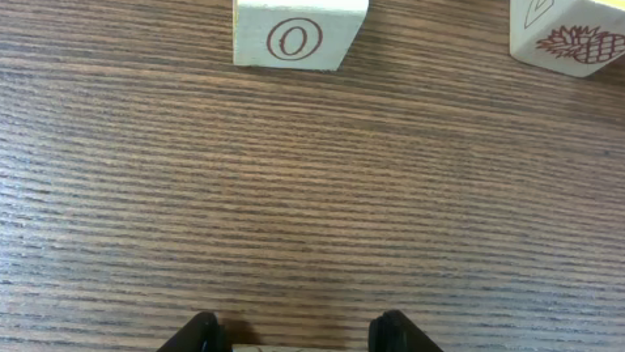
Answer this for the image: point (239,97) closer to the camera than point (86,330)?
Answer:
No
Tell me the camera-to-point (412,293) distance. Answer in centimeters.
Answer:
About 11.3 cm
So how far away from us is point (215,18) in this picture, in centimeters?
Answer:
About 12.4 cm
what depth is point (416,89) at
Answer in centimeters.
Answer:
About 13.1 cm
